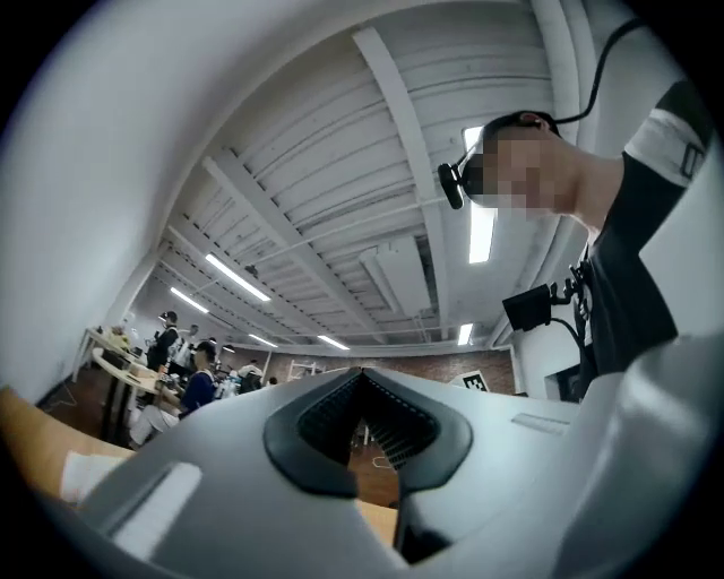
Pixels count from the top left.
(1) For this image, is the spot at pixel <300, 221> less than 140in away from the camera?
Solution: Yes.
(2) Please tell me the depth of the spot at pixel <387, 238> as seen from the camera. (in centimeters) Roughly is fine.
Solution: From the viewpoint of this photo, the spot at pixel <387, 238> is 212cm away.
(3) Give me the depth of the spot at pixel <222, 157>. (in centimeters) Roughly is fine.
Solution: Relative to the camera, the spot at pixel <222, 157> sits at a depth of 117cm.
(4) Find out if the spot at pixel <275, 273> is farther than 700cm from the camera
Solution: No.
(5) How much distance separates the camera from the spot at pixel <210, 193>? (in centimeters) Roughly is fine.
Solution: In this image, the depth of the spot at pixel <210, 193> is roughly 167cm.
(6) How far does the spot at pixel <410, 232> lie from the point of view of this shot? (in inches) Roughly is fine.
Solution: The depth of the spot at pixel <410, 232> is 79in.
